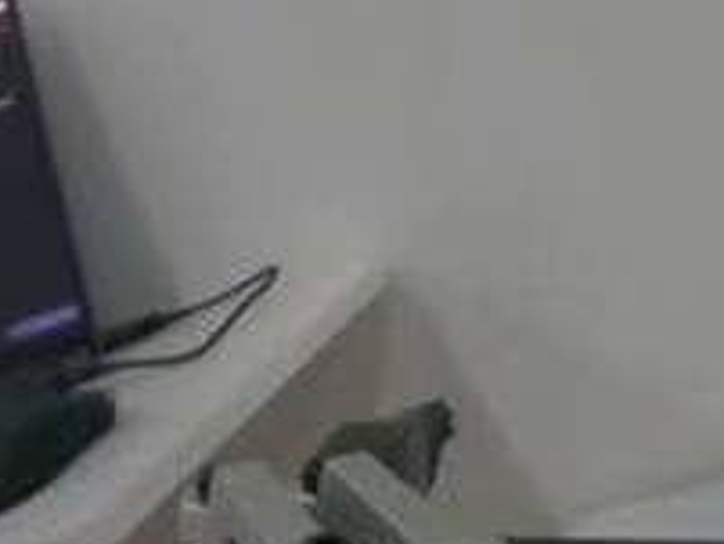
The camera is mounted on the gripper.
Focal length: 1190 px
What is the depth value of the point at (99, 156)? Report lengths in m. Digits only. 0.855
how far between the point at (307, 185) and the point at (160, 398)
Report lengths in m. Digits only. 0.194
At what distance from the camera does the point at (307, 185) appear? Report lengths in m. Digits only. 0.803
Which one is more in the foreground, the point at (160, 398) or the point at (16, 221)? point at (160, 398)
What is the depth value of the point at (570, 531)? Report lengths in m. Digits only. 0.790
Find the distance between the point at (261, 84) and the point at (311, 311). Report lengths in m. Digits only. 0.163
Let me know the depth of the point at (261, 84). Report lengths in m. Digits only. 0.793
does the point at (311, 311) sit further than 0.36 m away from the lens yes
